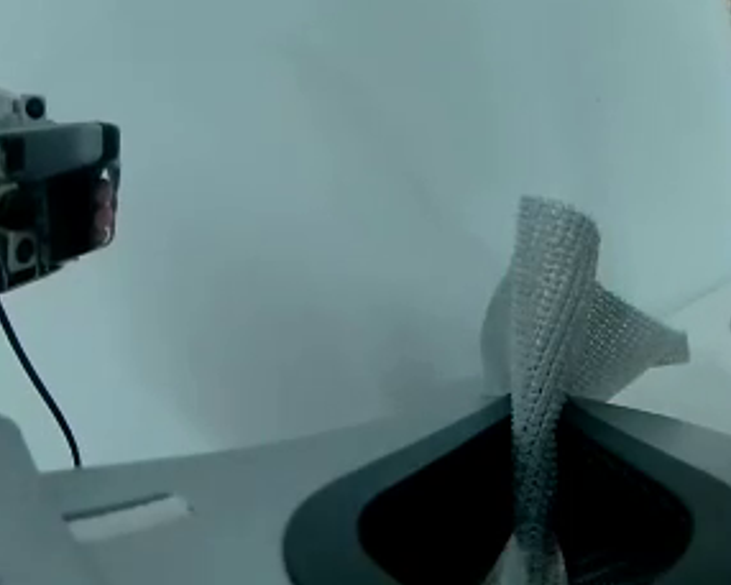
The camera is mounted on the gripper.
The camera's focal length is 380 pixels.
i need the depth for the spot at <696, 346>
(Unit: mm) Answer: 319 millimeters
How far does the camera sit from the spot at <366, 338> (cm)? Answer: 46.5 centimeters
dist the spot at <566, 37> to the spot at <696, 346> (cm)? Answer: 37.6 centimeters
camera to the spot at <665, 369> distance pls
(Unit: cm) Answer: 32.3 centimeters
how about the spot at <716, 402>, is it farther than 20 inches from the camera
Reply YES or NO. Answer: NO
